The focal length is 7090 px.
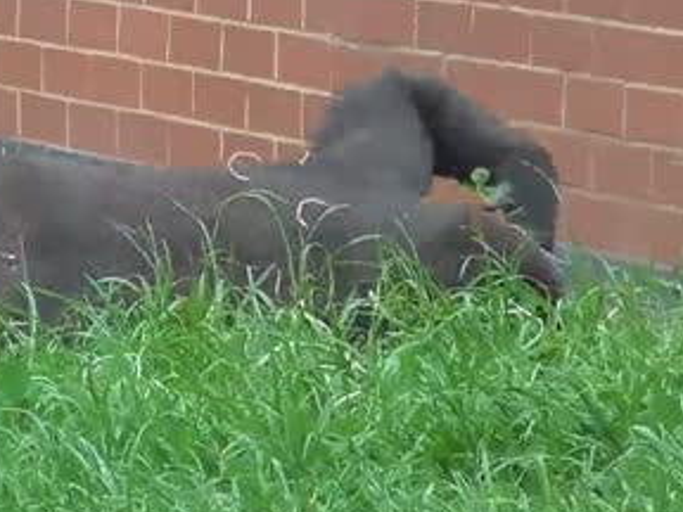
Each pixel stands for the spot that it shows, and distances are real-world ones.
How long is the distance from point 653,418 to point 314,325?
4.37 ft

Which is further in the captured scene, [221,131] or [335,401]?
[221,131]

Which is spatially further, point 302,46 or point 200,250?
point 302,46

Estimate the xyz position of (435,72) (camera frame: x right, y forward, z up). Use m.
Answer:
(0.25, 18.57, 0.48)

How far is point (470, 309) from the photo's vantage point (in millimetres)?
12703

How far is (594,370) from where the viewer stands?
1210cm

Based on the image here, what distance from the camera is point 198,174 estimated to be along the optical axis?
13.9 metres

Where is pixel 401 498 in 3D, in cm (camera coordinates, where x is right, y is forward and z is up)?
(9, 1104, -38)

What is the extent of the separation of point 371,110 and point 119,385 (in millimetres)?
2174

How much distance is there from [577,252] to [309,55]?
2833mm

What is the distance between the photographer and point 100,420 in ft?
39.4

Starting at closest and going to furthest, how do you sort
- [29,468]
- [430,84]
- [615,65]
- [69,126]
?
[29,468]
[430,84]
[615,65]
[69,126]

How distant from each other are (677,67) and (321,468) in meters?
6.01

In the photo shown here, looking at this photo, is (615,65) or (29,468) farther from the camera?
(615,65)

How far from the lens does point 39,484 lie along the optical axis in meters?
11.5

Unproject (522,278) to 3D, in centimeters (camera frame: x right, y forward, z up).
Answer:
(35, 1357, -4)

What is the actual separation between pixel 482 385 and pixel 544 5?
6.13m

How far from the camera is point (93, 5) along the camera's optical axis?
20.8m

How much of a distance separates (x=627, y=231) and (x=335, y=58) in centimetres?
170

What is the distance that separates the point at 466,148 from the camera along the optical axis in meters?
14.6

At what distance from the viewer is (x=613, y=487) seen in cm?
1109

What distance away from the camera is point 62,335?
43.2 ft

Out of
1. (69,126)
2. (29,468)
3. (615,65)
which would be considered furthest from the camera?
(69,126)
